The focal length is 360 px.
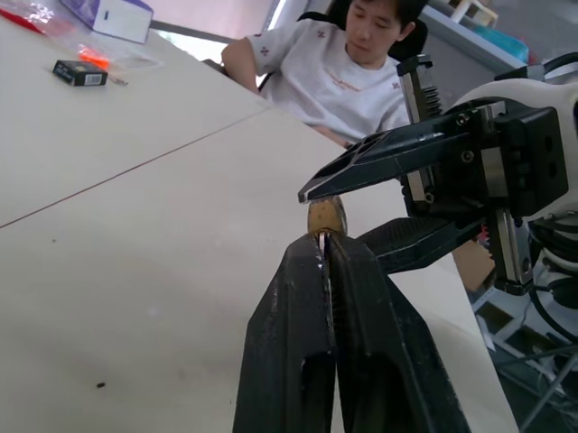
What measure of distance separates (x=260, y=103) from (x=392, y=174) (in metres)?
0.585

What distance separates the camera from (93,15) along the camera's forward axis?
20.21 inches

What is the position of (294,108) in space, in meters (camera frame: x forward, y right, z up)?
(0.955, 0.013, 0.296)

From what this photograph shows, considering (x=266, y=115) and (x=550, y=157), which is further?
(x=266, y=115)

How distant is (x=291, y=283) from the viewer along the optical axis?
7.0 cm

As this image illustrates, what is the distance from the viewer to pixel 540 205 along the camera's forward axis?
12.9 cm

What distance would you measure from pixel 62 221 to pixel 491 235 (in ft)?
0.776

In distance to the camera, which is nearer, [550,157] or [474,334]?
[550,157]

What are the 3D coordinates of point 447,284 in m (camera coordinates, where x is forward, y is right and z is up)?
(0.415, 0.185, -0.078)

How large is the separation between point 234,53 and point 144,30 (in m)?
0.379

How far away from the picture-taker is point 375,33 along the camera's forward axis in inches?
34.32

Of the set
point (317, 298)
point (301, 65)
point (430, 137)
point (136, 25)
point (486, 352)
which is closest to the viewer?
point (317, 298)

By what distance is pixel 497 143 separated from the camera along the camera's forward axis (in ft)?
0.415

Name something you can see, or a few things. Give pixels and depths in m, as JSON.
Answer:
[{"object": "brass padlock", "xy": [327, 216], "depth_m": 0.100}, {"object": "seated person", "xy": [334, 64], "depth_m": 0.944}]

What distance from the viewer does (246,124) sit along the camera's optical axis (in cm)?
51.4

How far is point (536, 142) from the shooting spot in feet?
0.405

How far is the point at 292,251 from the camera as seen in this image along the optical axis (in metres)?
0.081

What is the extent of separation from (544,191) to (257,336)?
0.123m
